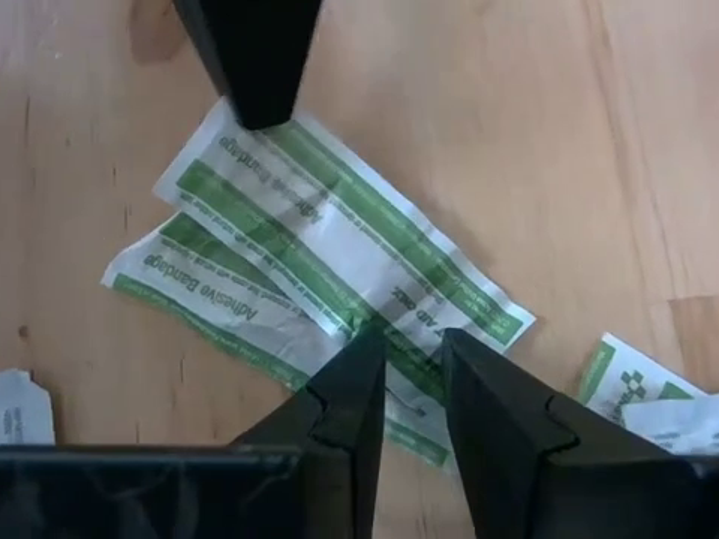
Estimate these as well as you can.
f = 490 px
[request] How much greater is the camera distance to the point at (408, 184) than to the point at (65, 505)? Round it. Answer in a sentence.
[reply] Along the optical axis, the point at (408, 184) is offset behind the point at (65, 505) by 8 centimeters.
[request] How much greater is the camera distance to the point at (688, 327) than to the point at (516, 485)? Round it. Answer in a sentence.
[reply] Along the optical axis, the point at (688, 327) is offset behind the point at (516, 485) by 5 centimeters.
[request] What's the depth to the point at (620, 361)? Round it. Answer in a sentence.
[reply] The point at (620, 361) is at a depth of 11 centimeters.
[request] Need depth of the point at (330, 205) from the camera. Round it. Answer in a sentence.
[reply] The distance between the camera and the point at (330, 205) comes out to 11 centimeters.
